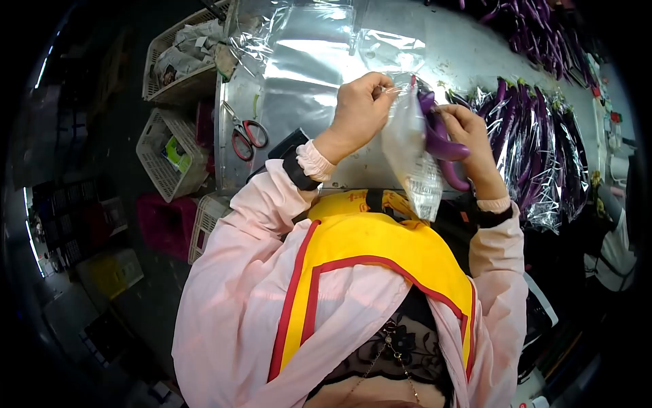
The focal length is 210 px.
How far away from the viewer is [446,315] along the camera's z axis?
6.28 inches

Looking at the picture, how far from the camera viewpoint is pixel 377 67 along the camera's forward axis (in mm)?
445

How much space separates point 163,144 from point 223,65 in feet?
5.04

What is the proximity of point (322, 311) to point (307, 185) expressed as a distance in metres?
0.17

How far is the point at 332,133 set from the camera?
0.27 metres

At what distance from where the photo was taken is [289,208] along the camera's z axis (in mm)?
288

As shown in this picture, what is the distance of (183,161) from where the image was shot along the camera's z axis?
1.52 m

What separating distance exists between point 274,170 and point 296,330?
0.666 feet

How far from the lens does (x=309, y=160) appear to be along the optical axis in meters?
0.27

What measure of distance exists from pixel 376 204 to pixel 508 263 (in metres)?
0.27

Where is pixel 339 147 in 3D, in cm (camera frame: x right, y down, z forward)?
(1.7, -7.2, 26.2)

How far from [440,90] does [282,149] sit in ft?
1.51

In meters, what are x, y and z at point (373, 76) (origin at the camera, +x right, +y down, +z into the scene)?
(0.063, -0.168, 0.237)

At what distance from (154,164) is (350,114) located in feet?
6.34

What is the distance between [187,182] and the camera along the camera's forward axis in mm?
1271

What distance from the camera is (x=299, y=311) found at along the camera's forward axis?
0.541ft

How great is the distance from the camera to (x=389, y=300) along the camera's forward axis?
0.16 metres

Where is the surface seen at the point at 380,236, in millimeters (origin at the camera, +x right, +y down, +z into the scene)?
(61, 37, 225)
